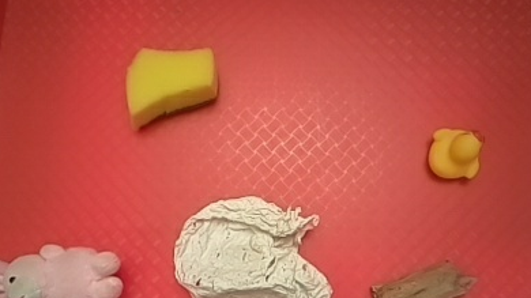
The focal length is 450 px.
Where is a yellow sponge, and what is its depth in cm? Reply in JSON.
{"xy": [172, 86], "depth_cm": 29.6}
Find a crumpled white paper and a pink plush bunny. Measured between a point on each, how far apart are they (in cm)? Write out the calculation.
Crumpled white paper: at (245, 261), depth: about 28.0 cm
Pink plush bunny: at (51, 280), depth: about 27.8 cm
Difference in the image plane: about 12.2 cm
Depth difference = 28.0 - 27.8 = 0.2 cm
Straight-line distance = sqrt(difference in the image plane^2 + depth difference^2) = sqrt(12.2^2 + 0.2^2) = 12.2 cm
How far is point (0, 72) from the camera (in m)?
0.319
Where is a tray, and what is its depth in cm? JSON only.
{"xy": [384, 86], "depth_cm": 30.3}
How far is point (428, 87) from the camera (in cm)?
30.0
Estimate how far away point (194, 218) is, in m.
0.288
